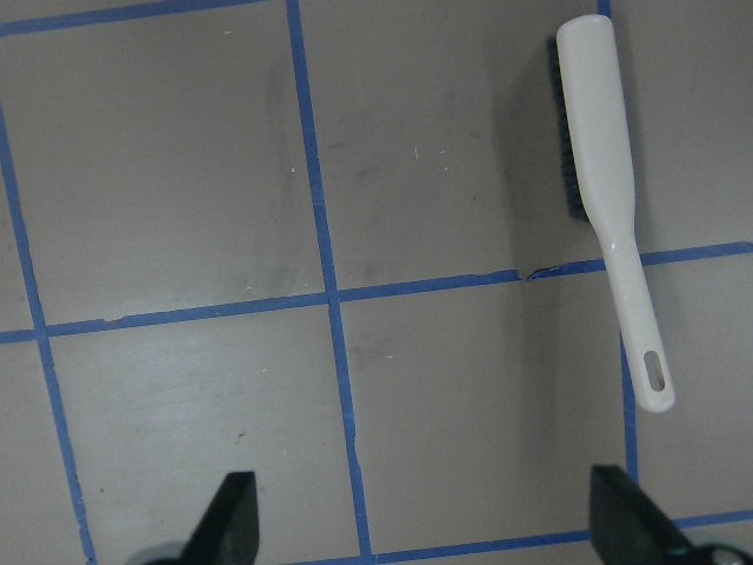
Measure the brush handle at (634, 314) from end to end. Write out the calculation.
True span ≈ 12.2 cm
Endpoints: (616, 239), (659, 411)
Span in the image = √((659 - 616)² + (411 - 239)²) = 177 px
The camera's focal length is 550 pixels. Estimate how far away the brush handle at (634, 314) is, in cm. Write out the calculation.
Distance = focal length × true span / span in the image = 550 × 12.2 / 177 = 37.9 cm
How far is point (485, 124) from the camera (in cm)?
42.9
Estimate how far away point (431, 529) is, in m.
0.481
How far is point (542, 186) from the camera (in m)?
0.436
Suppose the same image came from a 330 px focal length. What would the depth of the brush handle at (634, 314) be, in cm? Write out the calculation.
Distance = focal length × true span / span in the image = 330 × 12.2 / 177 = 22.7 cm
